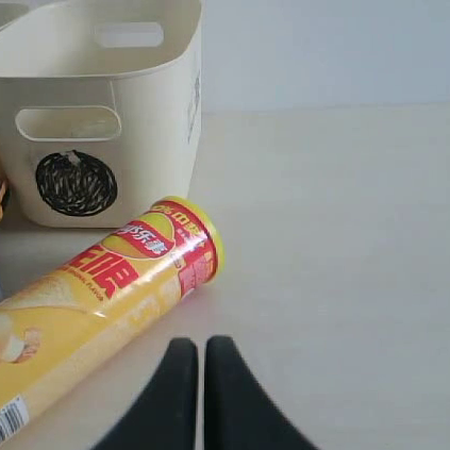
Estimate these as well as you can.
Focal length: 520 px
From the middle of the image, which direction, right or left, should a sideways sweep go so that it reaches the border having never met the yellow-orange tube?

right

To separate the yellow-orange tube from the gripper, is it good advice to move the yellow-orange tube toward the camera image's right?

no

